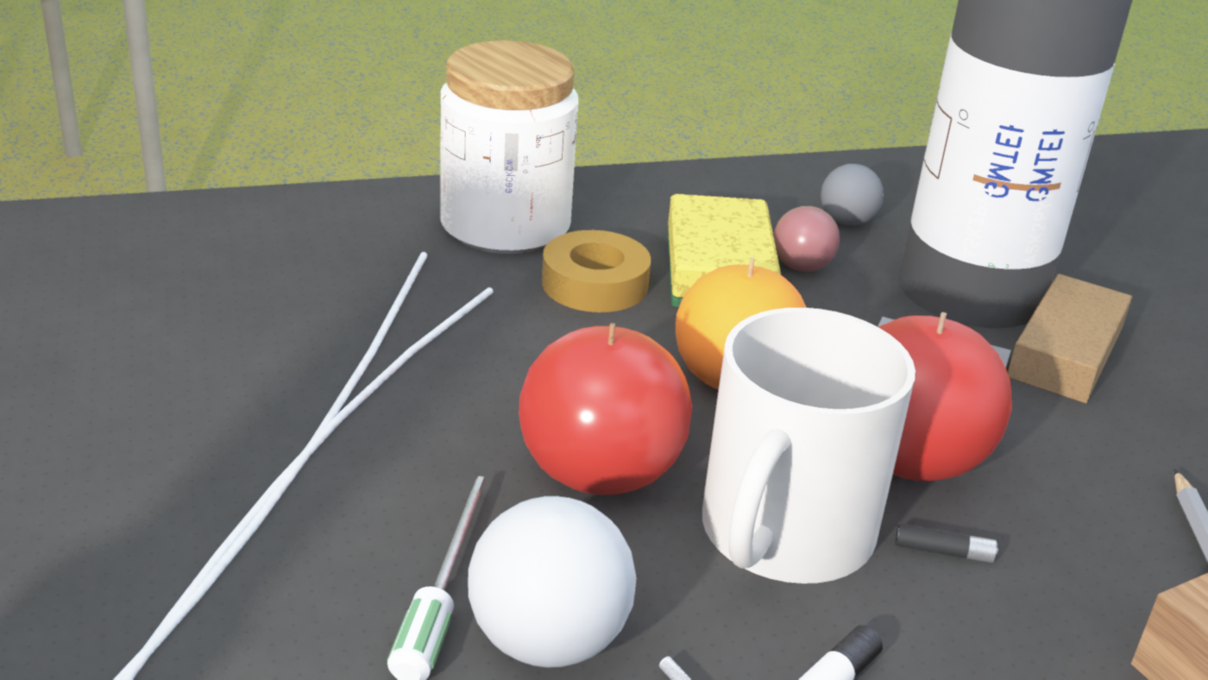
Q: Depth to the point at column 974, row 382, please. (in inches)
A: 24.7 inches.
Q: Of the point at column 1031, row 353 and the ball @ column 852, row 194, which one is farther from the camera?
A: The ball @ column 852, row 194.
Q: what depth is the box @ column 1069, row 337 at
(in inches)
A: 29.4 inches.
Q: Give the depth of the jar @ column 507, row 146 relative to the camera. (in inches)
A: 30.9 inches.
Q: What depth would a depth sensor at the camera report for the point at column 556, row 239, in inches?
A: 31.9 inches.
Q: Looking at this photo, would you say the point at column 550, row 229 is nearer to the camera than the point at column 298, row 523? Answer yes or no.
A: No.
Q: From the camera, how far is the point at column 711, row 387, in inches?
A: 28.5 inches.
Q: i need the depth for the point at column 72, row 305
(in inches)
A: 29.5 inches.
